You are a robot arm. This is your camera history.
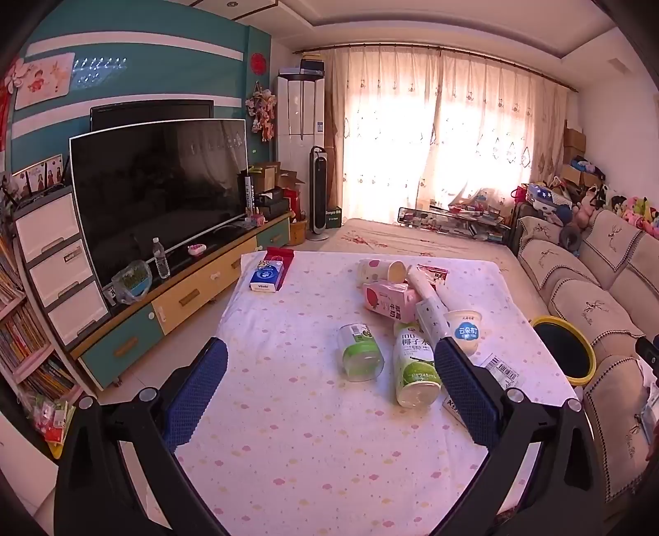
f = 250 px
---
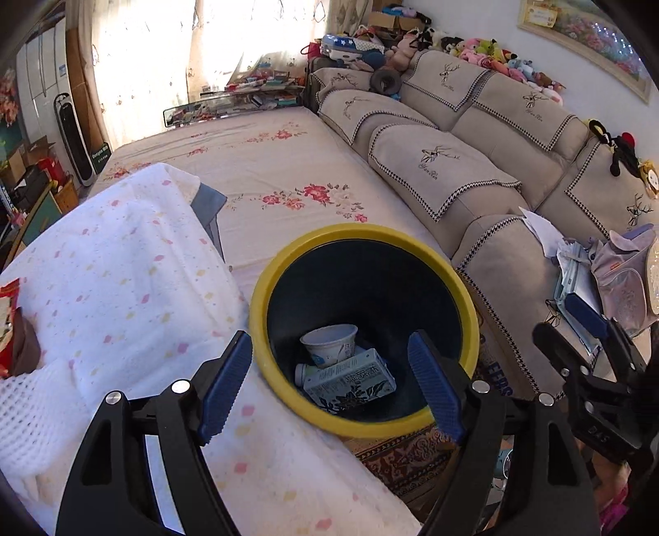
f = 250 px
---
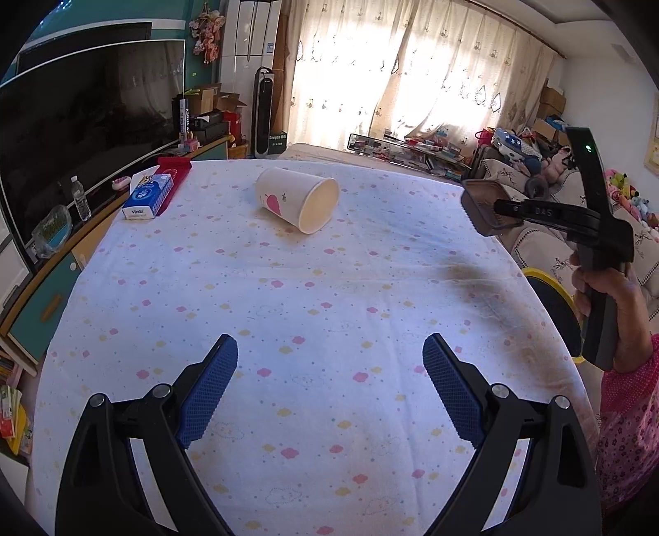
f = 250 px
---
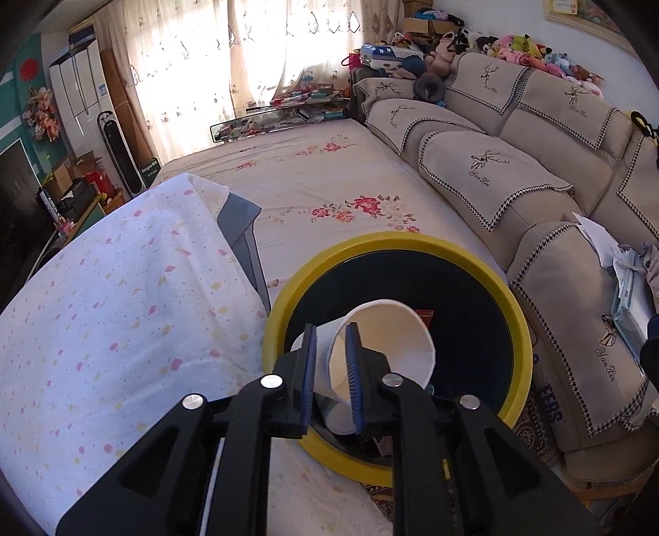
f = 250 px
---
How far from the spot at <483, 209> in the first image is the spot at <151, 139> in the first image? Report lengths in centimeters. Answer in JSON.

{"value_cm": 312}

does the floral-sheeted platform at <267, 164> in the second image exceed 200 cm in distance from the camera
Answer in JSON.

{"value": false}

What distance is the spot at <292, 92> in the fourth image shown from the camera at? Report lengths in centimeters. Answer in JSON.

{"value_cm": 198}

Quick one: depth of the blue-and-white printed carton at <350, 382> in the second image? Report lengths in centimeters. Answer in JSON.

{"value_cm": 34}

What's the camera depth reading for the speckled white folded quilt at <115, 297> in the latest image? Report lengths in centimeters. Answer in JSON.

{"value_cm": 17}

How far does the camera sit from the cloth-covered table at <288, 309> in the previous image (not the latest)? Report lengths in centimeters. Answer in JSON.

{"value_cm": 21}

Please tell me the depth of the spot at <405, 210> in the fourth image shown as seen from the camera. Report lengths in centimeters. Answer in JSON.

{"value_cm": 105}

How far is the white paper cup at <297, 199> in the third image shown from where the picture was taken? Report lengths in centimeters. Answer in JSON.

{"value_cm": 26}

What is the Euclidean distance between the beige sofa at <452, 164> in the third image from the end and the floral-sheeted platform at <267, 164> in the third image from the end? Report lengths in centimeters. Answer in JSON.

{"value_cm": 92}

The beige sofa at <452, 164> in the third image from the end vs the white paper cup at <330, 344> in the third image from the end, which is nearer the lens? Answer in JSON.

{"value": "white paper cup"}

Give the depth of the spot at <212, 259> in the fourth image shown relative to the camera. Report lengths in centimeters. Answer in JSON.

{"value_cm": 22}

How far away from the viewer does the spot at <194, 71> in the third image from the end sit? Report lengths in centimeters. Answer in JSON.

{"value_cm": 159}

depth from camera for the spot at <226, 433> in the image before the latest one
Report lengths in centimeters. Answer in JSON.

{"value_cm": 13}

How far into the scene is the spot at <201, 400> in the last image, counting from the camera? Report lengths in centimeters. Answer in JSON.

{"value_cm": 7}

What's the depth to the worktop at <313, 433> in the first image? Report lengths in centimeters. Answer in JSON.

{"value_cm": 25}

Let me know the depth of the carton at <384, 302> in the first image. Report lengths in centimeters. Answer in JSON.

{"value_cm": 41}

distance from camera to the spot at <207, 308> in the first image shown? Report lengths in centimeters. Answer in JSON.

{"value_cm": 156}

